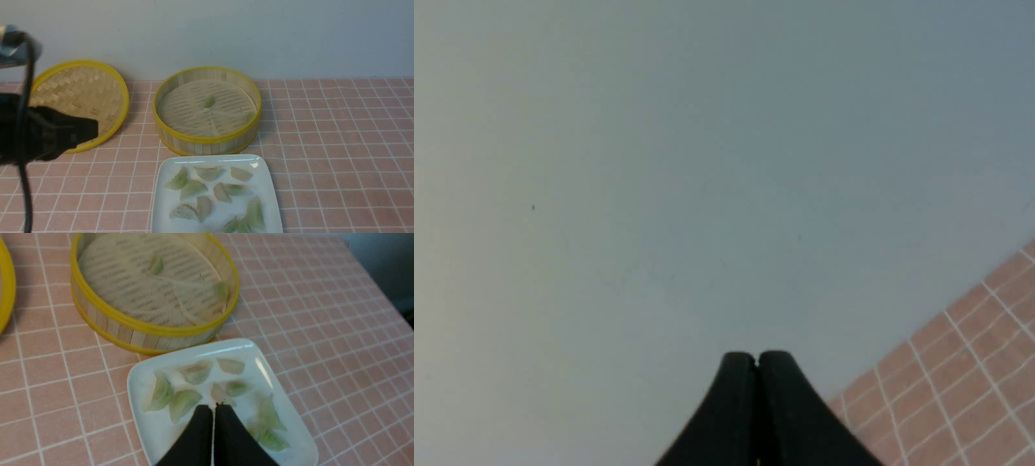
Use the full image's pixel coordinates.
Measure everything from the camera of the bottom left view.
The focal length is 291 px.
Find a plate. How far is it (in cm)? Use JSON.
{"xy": [139, 384], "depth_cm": 39.2}
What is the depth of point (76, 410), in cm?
36.8
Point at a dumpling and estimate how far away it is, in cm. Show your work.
Location: (183, 400)
Endpoints: (169, 414), (195, 391)
Size in the image = √((195 − 169)² + (414 − 391)²) = 35 px
Physical size ≈ 5.1 cm
Depth = focal length × physical size / size in the image = 291 × 5.1 / 35 = 42.4 cm
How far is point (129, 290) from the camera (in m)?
0.45
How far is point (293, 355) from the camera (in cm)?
55.3
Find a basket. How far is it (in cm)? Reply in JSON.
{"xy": [148, 330], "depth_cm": 39.0}
